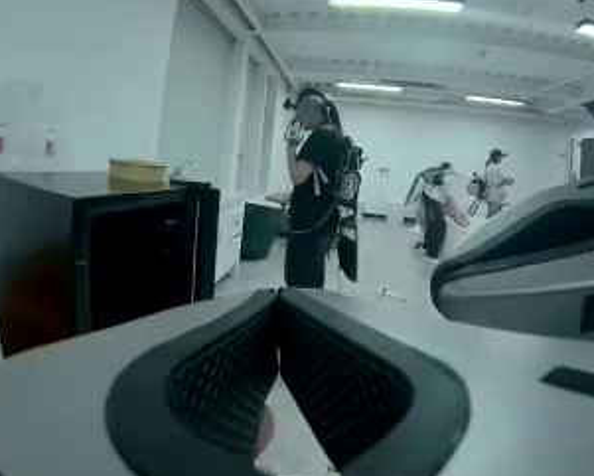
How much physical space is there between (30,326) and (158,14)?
195.5 cm

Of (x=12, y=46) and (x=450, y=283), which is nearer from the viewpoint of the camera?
(x=450, y=283)

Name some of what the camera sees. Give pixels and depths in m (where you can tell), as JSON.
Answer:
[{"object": "fridge", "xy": [89, 257], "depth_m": 0.464}, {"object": "small tan container", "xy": [135, 168], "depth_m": 0.679}, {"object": "person", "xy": [316, 186]}]

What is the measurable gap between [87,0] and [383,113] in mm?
4866

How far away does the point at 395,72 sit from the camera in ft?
14.114

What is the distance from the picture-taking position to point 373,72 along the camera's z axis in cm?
434.4

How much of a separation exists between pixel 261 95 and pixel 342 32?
163.0cm

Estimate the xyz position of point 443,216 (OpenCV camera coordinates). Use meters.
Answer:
(1.840, -0.207, 3.648)

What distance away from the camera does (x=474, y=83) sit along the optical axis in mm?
4171

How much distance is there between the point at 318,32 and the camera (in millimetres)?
2980

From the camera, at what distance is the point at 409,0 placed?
6.105 feet

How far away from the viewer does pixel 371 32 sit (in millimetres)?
2867

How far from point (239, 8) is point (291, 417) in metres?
3.583

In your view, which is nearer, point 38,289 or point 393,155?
point 38,289

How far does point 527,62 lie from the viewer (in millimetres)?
3277

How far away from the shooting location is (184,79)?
2299 mm

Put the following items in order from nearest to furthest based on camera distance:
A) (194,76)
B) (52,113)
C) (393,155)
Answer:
(52,113), (194,76), (393,155)

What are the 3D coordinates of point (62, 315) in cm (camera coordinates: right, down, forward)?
(-42.1, 16.8, 47.4)
